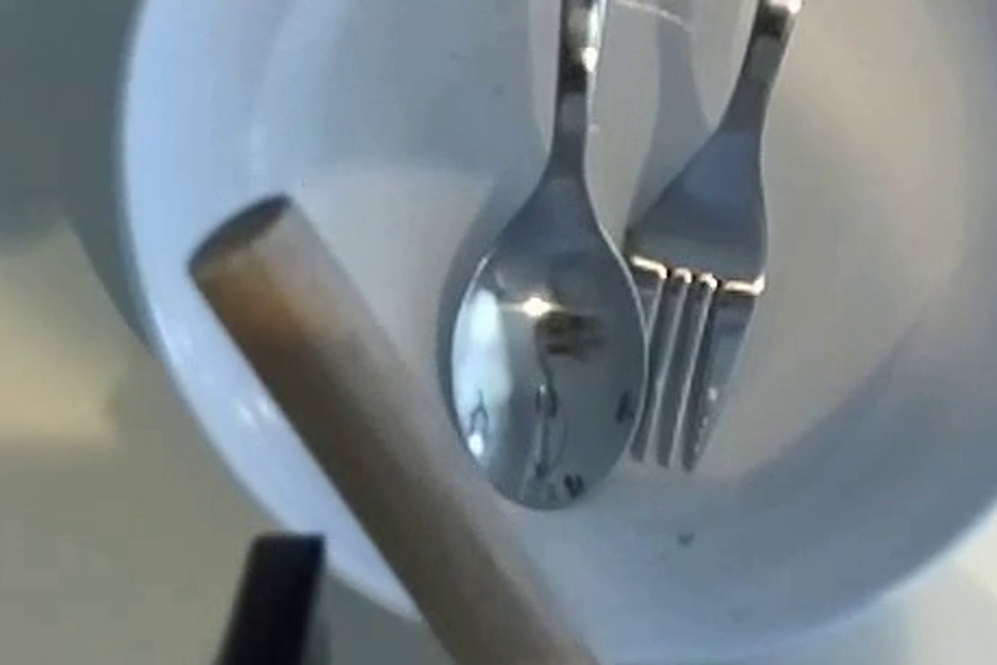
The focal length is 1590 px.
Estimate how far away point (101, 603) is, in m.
0.320
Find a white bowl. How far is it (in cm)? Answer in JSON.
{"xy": [941, 153], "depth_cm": 31.3}
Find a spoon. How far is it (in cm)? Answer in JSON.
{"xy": [548, 379], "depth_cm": 30.7}
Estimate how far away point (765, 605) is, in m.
0.289
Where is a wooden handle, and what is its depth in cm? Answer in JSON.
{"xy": [470, 590], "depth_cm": 16.0}
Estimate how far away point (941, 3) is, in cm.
30.4
